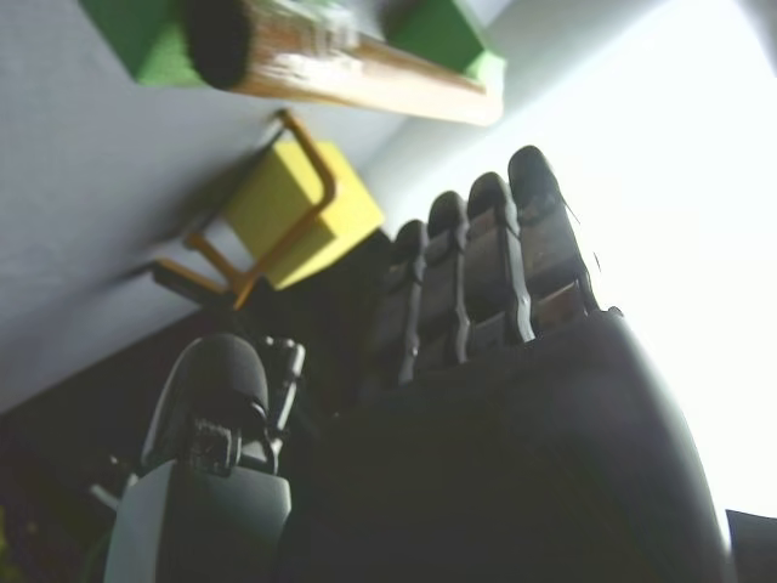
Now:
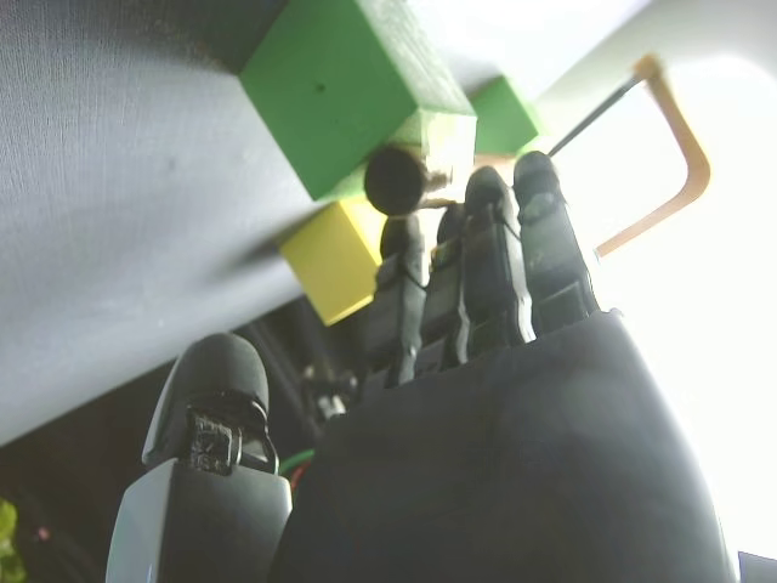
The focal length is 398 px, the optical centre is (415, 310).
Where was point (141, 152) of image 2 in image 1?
out of view
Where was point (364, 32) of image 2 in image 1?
out of view
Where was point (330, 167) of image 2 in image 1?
[148, 29]
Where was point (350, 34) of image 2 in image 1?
out of view
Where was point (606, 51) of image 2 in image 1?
out of view
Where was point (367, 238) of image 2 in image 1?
[310, 188]
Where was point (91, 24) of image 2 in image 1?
out of view
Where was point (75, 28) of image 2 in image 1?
out of view
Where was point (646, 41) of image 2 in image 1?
out of view
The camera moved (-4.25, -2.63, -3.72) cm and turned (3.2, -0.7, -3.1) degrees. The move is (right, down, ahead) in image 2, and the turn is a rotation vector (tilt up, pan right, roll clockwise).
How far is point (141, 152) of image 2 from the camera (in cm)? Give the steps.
Same point in image 1: out of view, so can't triangulate
Depth: about 18.5 cm
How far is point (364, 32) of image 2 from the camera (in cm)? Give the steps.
Same point in image 1: out of view, so can't triangulate
Depth: about 14.5 cm
